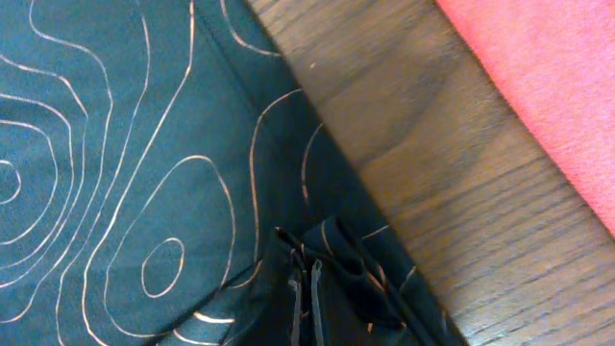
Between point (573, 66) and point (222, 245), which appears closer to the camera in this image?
point (573, 66)

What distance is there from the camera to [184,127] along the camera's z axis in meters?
0.12

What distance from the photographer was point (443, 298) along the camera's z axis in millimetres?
96

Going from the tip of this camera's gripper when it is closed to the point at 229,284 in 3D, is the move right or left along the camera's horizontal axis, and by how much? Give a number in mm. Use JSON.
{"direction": "left", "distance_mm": 27}

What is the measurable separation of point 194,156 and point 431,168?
0.08 m

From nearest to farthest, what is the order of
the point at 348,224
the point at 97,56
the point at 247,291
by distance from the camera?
the point at 247,291
the point at 348,224
the point at 97,56

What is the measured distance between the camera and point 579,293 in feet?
0.29

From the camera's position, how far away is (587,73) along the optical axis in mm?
85

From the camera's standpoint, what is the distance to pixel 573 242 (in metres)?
0.09

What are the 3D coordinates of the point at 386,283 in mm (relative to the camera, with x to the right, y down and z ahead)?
(26, 35, 99)

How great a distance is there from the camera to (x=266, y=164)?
111 mm

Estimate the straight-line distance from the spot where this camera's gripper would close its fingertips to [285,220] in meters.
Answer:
0.02

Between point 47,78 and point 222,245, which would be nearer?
point 222,245

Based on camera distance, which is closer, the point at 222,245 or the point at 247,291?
the point at 247,291

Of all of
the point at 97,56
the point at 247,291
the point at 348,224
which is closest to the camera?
the point at 247,291

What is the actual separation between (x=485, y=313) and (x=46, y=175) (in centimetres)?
17.6

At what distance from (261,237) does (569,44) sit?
10.9 centimetres

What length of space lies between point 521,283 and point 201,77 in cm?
12.6

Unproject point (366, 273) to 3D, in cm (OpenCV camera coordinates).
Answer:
(1.9, 3.1, 9.5)

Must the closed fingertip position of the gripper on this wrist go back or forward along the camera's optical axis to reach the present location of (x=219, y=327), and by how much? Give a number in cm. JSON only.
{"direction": "back", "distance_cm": 3.5}

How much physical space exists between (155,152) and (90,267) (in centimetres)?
5.6

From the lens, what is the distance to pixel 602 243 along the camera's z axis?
87 millimetres

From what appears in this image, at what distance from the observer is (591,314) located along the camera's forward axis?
0.09 metres

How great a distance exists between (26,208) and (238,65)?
0.12 meters

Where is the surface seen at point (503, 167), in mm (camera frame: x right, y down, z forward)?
(59, -1, 93)

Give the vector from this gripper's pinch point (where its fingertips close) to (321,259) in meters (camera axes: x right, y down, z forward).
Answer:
(0.006, -0.007, 0.006)

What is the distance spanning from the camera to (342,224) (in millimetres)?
103
